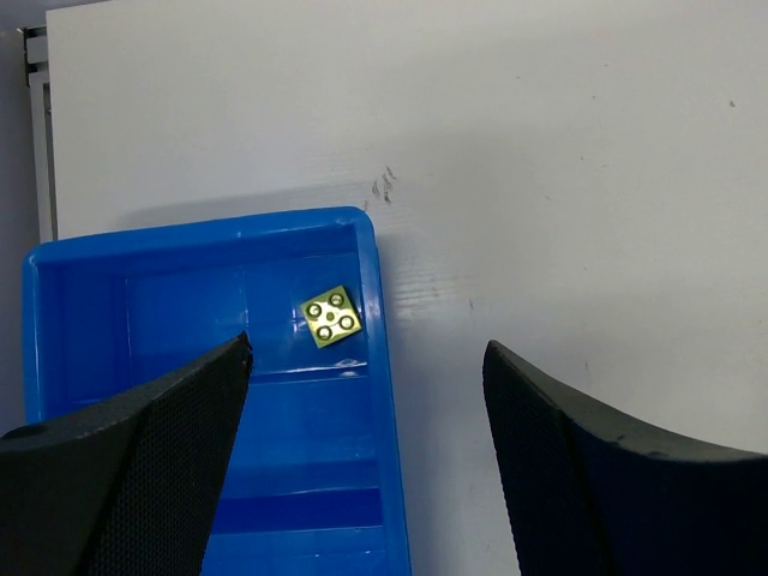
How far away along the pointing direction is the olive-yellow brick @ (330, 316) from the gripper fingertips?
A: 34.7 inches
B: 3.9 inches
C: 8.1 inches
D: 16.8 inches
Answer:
B: 3.9 inches
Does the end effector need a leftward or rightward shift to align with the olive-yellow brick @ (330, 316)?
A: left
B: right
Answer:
A: left
